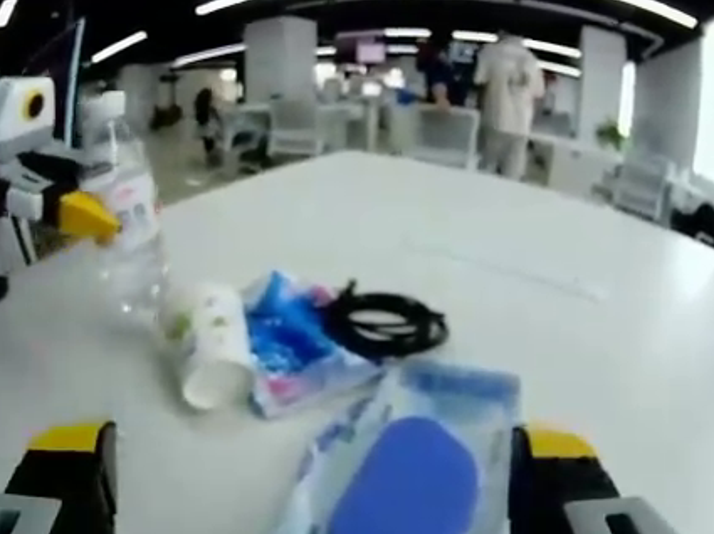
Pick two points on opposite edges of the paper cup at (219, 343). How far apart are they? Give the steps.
True span ≈ 5.4 cm
Opposite edges: (173, 352), (248, 339)
Apparent span = √((248 − 173)² + (352 − 339)²) = 76 px
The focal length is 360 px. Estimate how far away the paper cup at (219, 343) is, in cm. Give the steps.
Depth = focal length × true span ÷ apparent span = 360 × 5.4 ÷ 76 = 25.6 cm
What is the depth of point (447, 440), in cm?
19.7
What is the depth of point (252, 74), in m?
4.821
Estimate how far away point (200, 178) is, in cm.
372.8
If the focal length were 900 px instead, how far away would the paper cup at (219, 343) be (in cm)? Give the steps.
Depth = focal length × true span ÷ apparent span = 900 × 5.4 ÷ 76 = 63.9 cm
